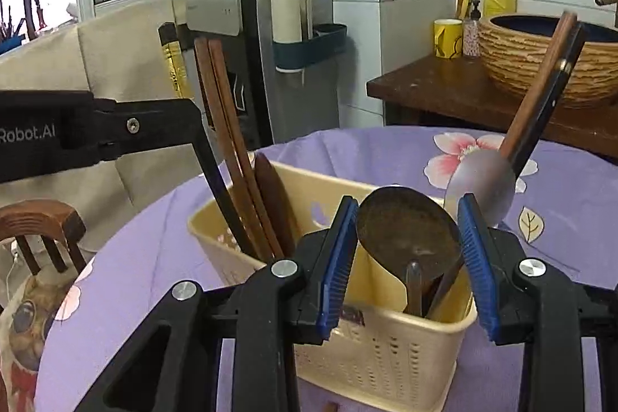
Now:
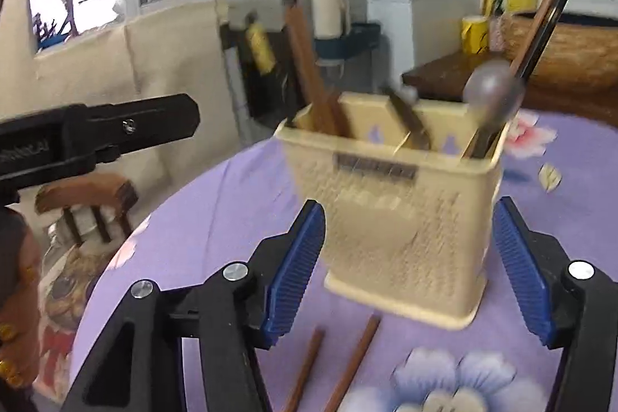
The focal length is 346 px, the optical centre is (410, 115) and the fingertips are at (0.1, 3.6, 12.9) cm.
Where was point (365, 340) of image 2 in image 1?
out of view
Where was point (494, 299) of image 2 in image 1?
[465, 386]
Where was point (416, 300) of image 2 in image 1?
[377, 389]
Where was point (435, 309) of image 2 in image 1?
[399, 401]
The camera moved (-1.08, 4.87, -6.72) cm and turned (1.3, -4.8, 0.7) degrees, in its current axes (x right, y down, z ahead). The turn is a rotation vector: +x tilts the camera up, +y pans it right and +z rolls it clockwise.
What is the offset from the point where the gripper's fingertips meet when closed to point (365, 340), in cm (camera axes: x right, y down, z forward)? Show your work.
Match in image 1: out of view, so can't triangulate
Depth ≈ 21.9 cm
Right of the camera ≈ -3.4 cm
Down from the camera ≈ 17.0 cm
Offset = (right, down, depth) - fingertips = (-3.4, 17.0, 21.9) - (0.1, 3.6, 12.9) = (-3.5, 13.4, 9.0) cm
Between the fingers? no
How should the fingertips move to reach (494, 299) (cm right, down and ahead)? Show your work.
Match in image 1: (465, 386)
Lens distortion: too large to triangulate
Depth ≈ 25.2 cm
Right of the camera ≈ 7.0 cm
Down from the camera ≈ 15.3 cm
Offset = (right, down, depth) - fingertips = (7.0, 15.3, 25.2) - (0.1, 3.6, 12.9) = (6.9, 11.7, 12.3) cm
Between the fingers? no
